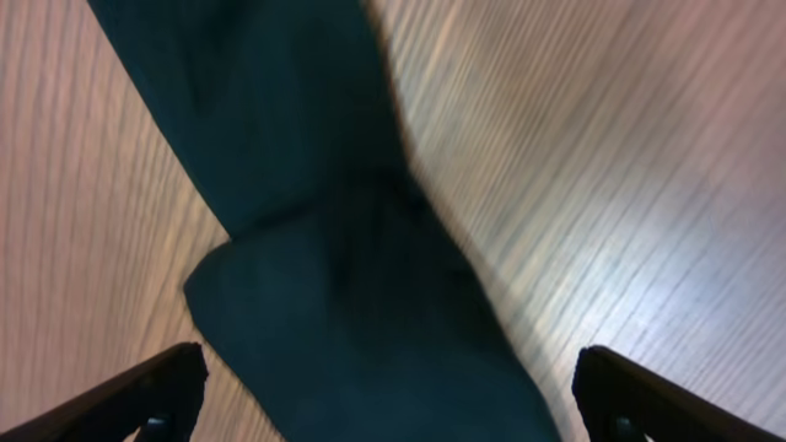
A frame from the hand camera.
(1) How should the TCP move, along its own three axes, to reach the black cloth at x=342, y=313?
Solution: Left by 27 millimetres, down by 71 millimetres and forward by 111 millimetres
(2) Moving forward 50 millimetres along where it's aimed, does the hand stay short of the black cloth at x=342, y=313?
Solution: Yes
